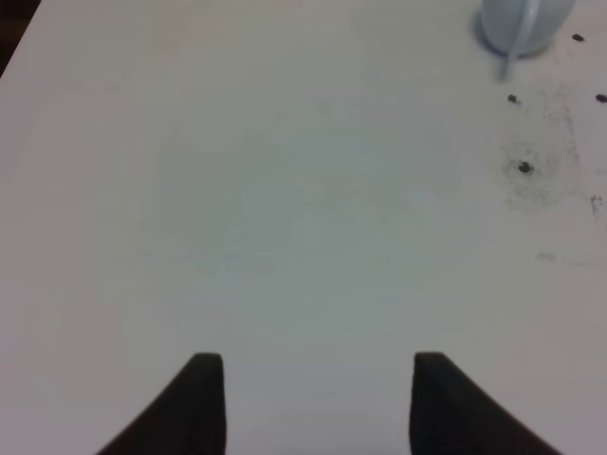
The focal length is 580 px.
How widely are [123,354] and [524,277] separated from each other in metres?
0.246

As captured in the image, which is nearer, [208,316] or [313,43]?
[208,316]

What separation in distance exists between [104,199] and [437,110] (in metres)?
0.251

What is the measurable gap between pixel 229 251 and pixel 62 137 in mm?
165

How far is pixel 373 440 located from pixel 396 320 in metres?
0.071

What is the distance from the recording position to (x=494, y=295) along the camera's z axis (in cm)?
35.4

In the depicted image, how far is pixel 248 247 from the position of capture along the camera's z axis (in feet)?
1.233

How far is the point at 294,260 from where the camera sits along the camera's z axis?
1.215 feet

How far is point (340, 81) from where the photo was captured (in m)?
0.457

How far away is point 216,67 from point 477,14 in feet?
0.747

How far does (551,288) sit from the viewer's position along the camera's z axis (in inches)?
14.00

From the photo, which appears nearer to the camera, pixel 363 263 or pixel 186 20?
pixel 363 263

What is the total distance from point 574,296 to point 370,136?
174 millimetres

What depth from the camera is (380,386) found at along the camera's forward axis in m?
0.324

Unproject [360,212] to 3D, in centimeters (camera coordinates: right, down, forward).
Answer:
(4.0, -0.8, 39.0)

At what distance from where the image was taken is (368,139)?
16.72 inches

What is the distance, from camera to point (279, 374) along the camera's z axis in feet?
1.080

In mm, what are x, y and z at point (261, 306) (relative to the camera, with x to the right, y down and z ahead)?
(-25, 50, 353)

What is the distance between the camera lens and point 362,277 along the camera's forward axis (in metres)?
0.363

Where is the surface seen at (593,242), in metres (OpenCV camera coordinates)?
(0.186, 0.011, 0.373)

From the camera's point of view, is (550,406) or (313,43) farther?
(313,43)
